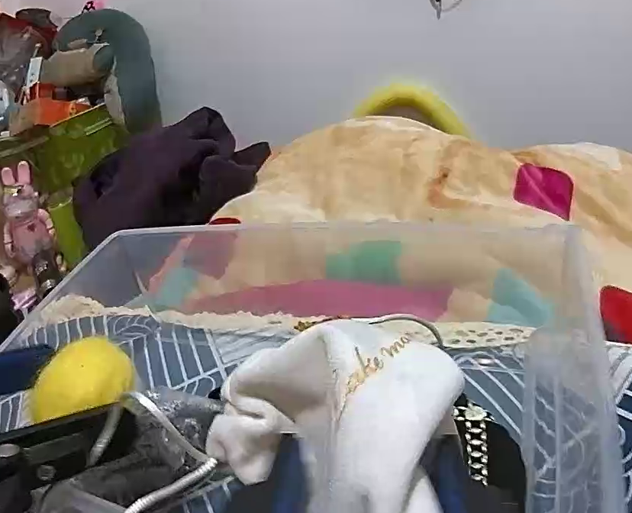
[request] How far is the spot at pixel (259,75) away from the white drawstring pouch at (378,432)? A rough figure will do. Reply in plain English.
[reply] I'd say 157cm.
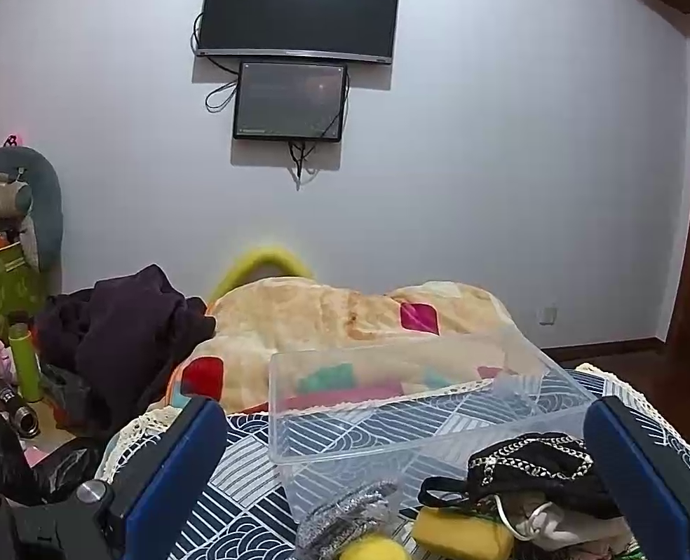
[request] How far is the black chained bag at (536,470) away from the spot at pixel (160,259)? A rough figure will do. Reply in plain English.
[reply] I'd say 163cm.
